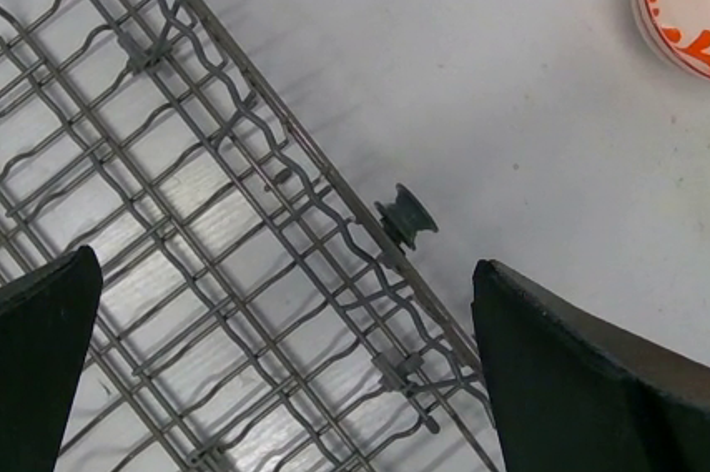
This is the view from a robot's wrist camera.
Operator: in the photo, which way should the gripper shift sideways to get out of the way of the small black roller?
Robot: left
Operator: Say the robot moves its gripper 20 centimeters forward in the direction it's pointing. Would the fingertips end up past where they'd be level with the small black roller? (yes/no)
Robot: Yes
